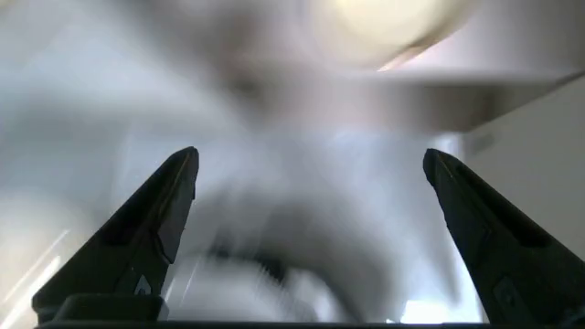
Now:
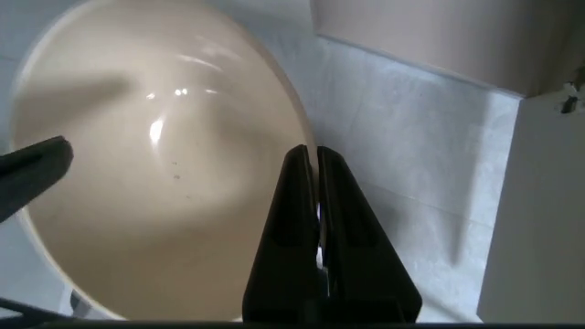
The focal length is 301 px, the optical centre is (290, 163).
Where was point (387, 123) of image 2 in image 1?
[357, 179]
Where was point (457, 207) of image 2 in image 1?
[444, 244]
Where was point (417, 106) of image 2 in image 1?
[380, 158]
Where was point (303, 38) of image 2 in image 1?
[267, 122]
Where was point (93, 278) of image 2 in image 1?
out of view
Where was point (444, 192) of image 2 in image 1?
[428, 232]
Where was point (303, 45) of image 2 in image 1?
[268, 127]
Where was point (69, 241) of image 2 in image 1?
out of view
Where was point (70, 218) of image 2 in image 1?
out of view
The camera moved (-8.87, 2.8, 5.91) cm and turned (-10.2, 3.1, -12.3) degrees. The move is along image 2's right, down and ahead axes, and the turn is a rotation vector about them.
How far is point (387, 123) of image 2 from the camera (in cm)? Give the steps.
In image 1: (357, 179)
Lens distortion: small
With the camera's turn undone = (357, 179) rotated by (10.2, -3.1, 12.3) degrees = (341, 138)
Parallax in x = 341 - 387 = -46 px
Pixels from centre = 341 - 290 = 51 px
Depth = (focal length * move right - pixels from centre * move ahead) / parallax = (301 * (-8.87) - 51 * 5.91) / (-46) = (-2669.87 - 301.41) / (-46) = -2971.28 / (-46) = 64.6 cm
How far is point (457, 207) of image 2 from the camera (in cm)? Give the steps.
In image 1: (444, 244)
Lens distortion: small
With the camera's turn undone = (444, 244) rotated by (10.2, -3.1, 12.3) degrees = (405, 215)
Parallax in x = 405 - 457 = -52 px
Pixels from centre = 405 - 290 = 115 px
Depth = (focal length * move right - pixels from centre * move ahead) / parallax = (301 * (-8.87) - 115 * 5.91) / (-52) = (-2669.87 - 679.65) / (-52) = -3349.52 / (-52) = 64.4 cm
